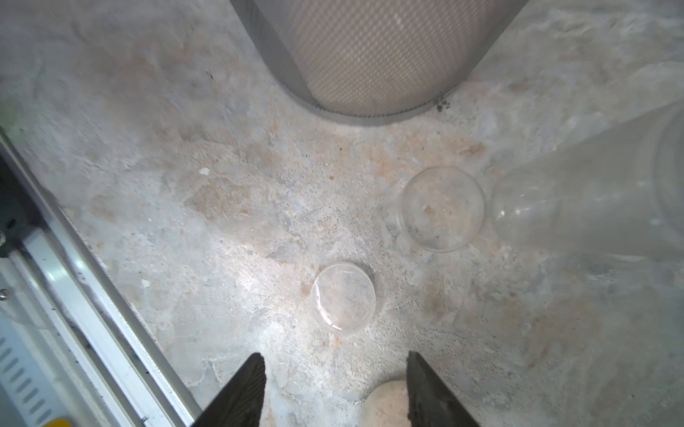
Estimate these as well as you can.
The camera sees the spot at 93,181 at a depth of 23.3 cm.
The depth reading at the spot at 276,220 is 21.7 cm.
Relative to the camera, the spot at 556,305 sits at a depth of 19.6 cm.
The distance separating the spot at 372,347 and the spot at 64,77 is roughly 38.4 cm.
